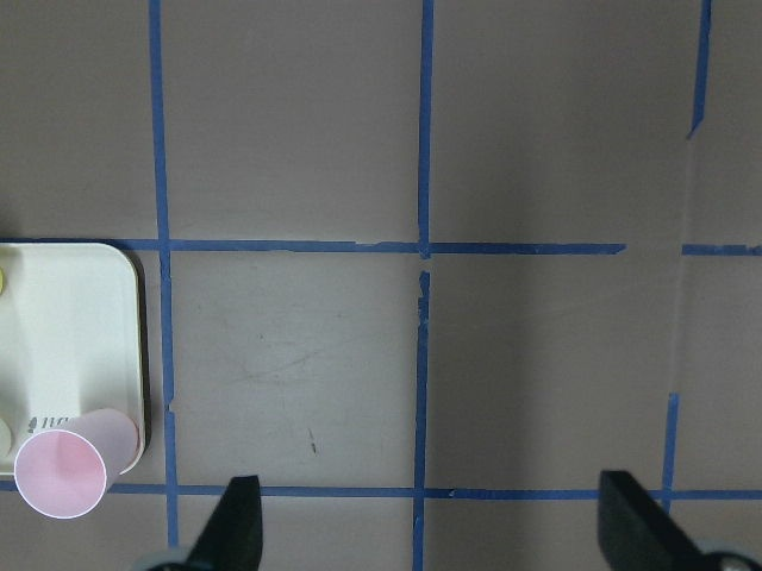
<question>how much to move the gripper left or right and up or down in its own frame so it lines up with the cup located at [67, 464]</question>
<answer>left 11.5 inches / down 5.2 inches</answer>
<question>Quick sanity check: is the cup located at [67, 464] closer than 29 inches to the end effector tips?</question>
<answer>yes</answer>
